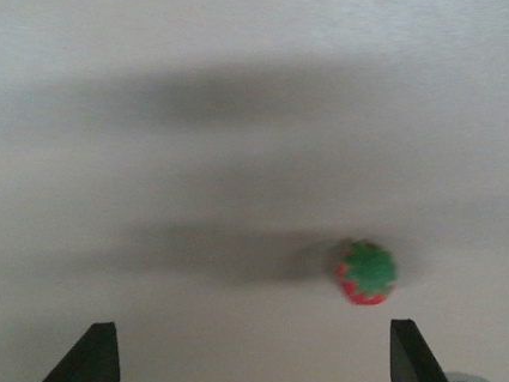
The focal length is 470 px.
distance from fingertips to the strawberry seen at (368, 272)? (Unit: meters) Return JSON.
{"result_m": 0.105}
